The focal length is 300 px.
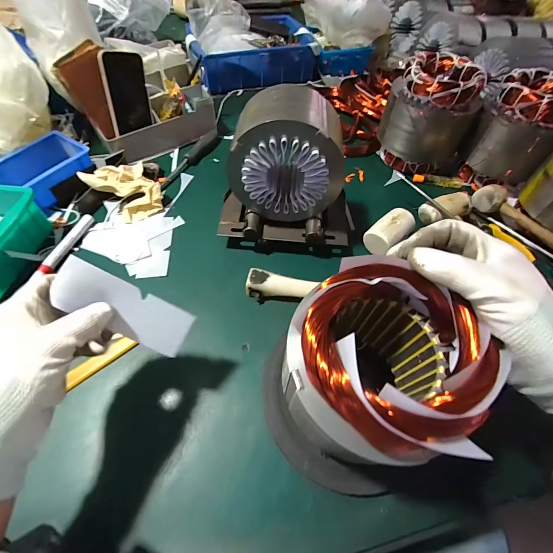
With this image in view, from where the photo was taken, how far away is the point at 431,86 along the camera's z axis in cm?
48.8

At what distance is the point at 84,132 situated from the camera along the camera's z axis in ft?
1.979

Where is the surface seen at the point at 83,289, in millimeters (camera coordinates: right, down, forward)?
(-167, 11, 262)

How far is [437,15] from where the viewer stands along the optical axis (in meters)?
0.736

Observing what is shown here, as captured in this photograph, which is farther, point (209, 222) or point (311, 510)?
point (209, 222)

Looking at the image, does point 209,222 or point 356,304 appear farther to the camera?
point 209,222

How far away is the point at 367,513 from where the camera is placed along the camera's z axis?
0.294 meters

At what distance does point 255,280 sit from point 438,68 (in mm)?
510

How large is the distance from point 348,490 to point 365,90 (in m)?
0.809

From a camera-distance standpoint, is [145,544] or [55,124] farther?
[55,124]

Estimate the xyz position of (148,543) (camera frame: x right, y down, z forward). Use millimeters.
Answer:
(-119, 248, 282)

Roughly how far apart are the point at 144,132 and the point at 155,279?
320 millimetres

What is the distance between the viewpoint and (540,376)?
0.197 meters

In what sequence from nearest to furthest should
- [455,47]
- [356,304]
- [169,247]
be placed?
[356,304] < [169,247] < [455,47]

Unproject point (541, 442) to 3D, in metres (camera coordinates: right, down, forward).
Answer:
(0.282, 0.177, 0.322)

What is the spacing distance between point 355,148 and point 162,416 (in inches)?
23.97

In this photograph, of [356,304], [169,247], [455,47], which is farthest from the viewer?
[455,47]

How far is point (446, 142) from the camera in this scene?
545mm

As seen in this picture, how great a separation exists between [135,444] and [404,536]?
0.284 meters

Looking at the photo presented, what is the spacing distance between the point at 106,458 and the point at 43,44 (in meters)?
0.648

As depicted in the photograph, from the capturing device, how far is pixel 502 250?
220mm

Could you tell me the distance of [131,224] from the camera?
1.652 feet

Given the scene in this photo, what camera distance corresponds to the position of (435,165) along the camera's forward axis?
593 millimetres
